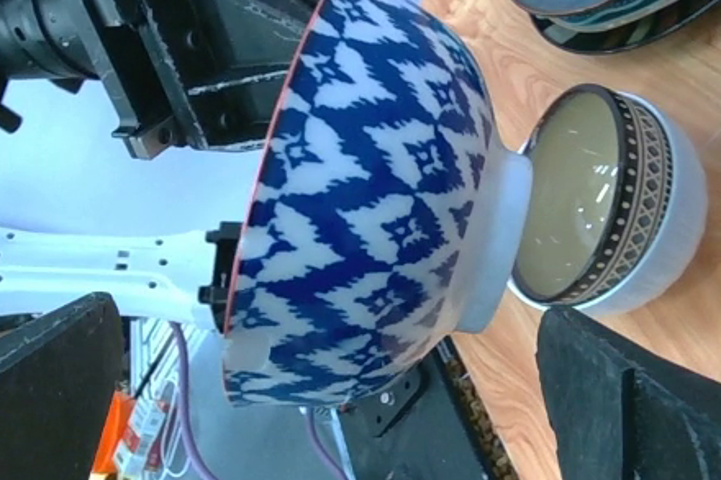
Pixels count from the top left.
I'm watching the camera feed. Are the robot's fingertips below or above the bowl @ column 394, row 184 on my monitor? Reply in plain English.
The robot's fingertips appear below the bowl @ column 394, row 184 in the image.

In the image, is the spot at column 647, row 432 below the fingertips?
Yes.

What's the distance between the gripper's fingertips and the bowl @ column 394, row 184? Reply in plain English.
The Euclidean distance from the gripper fingertips to the bowl @ column 394, row 184 is 3.2 centimetres.

